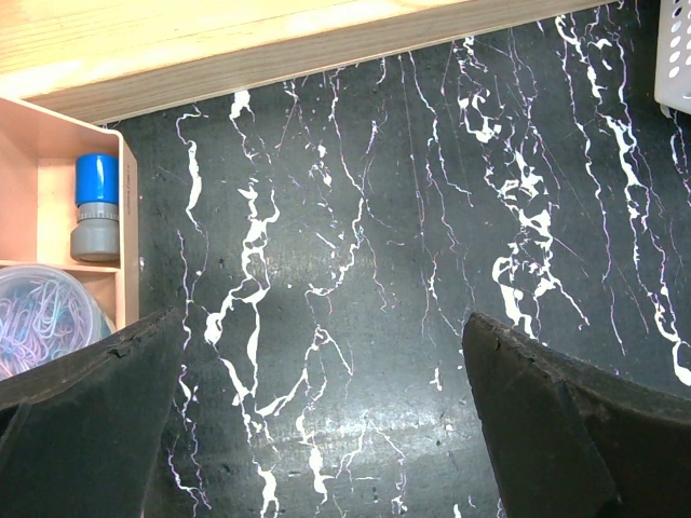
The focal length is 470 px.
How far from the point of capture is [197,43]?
27.8cm

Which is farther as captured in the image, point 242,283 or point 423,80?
point 423,80

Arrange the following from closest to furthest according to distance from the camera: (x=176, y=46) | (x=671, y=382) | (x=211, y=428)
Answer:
1. (x=176, y=46)
2. (x=211, y=428)
3. (x=671, y=382)

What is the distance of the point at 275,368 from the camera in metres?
0.311

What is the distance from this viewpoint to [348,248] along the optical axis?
335 millimetres

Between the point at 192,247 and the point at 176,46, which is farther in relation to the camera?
the point at 192,247

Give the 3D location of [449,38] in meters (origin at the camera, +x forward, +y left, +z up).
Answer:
(0.377, -0.083, 0.177)

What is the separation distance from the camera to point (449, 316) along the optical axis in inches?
13.58

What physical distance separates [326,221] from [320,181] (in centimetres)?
3.0

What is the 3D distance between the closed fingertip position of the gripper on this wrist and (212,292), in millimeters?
180

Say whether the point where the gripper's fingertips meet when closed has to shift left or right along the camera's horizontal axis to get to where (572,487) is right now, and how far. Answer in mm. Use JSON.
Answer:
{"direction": "right", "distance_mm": 48}

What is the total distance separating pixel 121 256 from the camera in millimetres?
260

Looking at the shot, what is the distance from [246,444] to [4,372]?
0.150 m

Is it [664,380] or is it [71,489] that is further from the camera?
[664,380]

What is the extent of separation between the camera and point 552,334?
362 mm

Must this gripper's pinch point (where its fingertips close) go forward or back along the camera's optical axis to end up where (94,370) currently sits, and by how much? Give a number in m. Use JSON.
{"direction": "back", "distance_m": 0.058}

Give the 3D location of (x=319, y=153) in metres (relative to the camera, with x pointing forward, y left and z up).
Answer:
(0.341, 0.020, 0.077)

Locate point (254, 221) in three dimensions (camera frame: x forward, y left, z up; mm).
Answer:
(323, 64, 26)

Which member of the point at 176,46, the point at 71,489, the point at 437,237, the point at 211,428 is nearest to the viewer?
the point at 71,489

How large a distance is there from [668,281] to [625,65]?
19.3 centimetres

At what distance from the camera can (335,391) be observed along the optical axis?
0.318 meters

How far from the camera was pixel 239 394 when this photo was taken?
0.303m

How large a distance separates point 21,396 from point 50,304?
0.162 m

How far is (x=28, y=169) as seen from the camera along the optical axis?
0.278 m

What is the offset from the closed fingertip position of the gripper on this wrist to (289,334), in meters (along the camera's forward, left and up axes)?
(0.168, 0.031, -0.032)

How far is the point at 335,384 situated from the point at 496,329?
8.35 inches

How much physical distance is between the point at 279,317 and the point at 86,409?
0.230 metres
